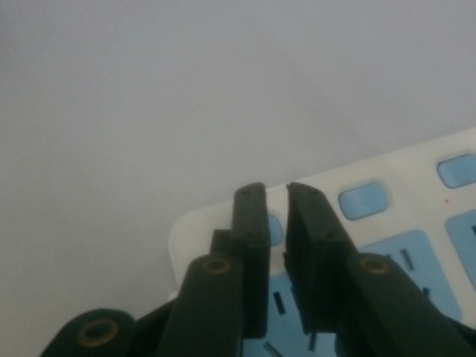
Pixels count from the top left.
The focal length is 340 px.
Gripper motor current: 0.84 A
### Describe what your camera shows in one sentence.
Two dark gripper fingers hover over one end of a white power strip with blue switches and blue socket panels, lying on a plain pale surface.

### Depth to the blue switches at (363, 198), please. Reply in plain English.
In this image, the depth of the blue switches at (363, 198) is roughly 13.0 centimetres.

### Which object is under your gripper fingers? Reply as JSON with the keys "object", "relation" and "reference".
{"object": "white power strip", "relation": "under", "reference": "gripper fingers"}

### Where along the depth axis is the white power strip at (417, 219), counting from the camera? Reply in plain English.
The camera sees the white power strip at (417, 219) at a depth of 12.8 centimetres.

### From the blue switches at (363, 198), how far is the white power strip at (417, 219)? Reply in plain English.
The actual distance between the blue switches at (363, 198) and the white power strip at (417, 219) is close to 2.1 centimetres.

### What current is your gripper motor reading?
0.84 A

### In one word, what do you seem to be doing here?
Reaching

